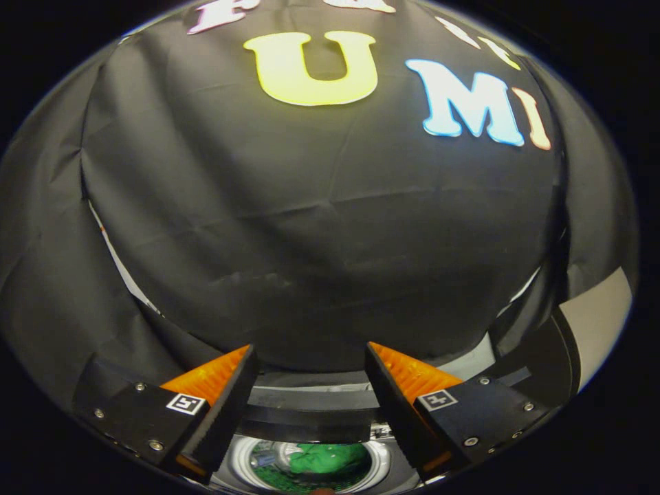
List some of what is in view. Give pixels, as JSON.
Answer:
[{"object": "pale panel", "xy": [600, 323]}]

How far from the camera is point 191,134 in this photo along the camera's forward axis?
0.369 m

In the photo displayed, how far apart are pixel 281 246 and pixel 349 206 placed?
202mm

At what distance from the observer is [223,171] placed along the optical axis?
0.436m

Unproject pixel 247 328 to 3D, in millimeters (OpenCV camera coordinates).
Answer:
(-260, 294, 638)

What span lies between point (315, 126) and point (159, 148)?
35.9cm

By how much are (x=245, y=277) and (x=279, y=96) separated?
1.744 ft

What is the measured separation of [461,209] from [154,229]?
32.06 inches

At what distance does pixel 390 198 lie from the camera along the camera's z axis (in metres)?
0.539

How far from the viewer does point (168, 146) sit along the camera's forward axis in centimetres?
35.6

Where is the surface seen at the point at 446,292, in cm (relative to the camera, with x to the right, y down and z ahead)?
(40.5, 17.2, 69.0)

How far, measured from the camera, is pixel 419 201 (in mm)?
549

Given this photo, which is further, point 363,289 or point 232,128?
point 363,289

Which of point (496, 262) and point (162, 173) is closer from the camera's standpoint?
point (162, 173)

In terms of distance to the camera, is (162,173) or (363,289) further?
(363,289)

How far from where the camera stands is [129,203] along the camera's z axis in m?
0.357

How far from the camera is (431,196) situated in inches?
21.50

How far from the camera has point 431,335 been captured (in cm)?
78.7
